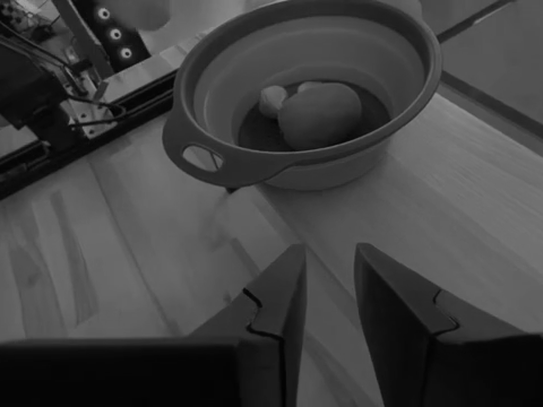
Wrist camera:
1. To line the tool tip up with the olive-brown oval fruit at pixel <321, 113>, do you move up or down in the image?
Up.
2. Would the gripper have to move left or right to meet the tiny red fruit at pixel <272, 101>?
Left.
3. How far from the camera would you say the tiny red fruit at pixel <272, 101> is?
~337 millimetres.
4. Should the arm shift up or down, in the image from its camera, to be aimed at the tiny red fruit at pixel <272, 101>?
Up.
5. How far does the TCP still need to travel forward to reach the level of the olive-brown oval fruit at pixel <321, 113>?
~198 millimetres.
